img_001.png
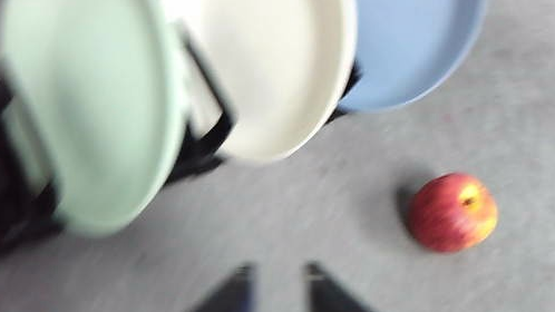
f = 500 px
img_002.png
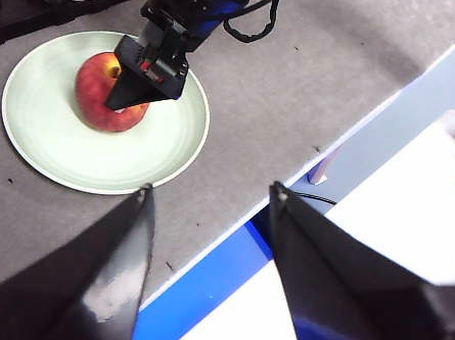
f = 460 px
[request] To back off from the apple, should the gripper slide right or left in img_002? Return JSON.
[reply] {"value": "right"}
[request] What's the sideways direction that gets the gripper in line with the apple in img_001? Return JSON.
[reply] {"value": "right"}
